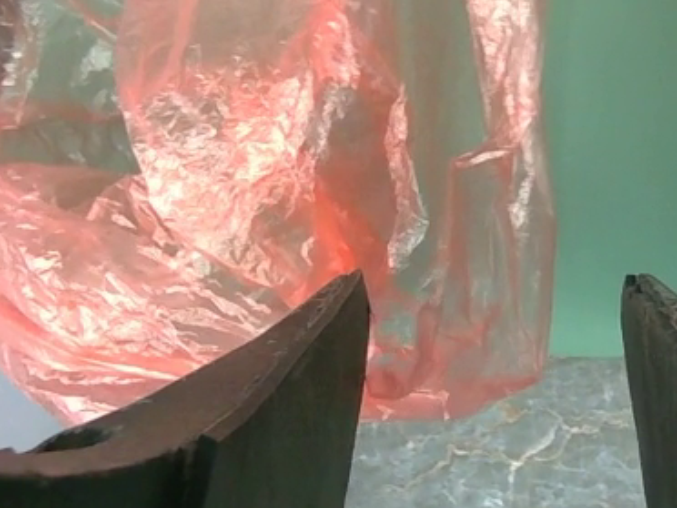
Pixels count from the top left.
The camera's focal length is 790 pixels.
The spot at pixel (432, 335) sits 15.7 cm from the camera.
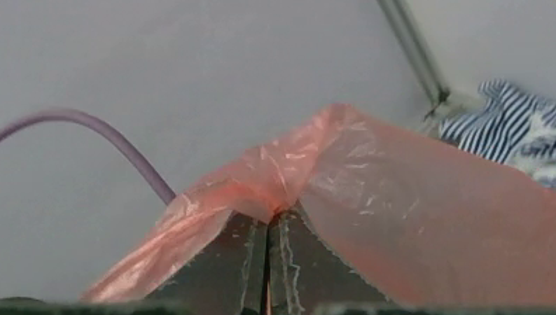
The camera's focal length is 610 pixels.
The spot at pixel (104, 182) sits 81.1 cm from the camera.
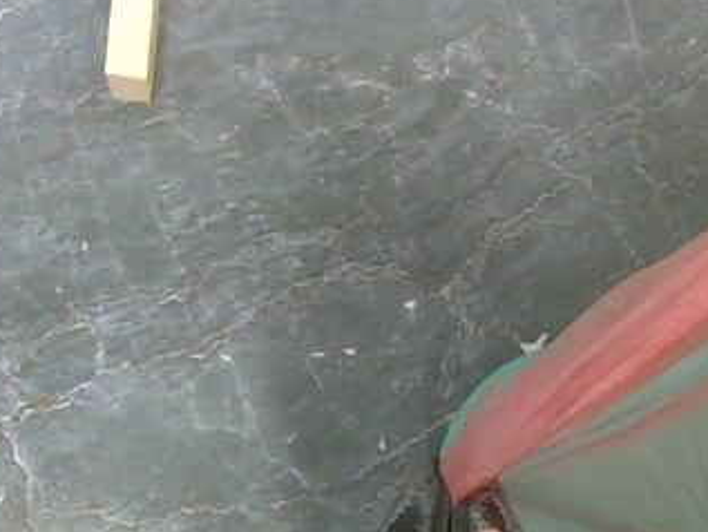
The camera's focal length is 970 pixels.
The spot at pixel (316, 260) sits 32.7 cm from the camera.
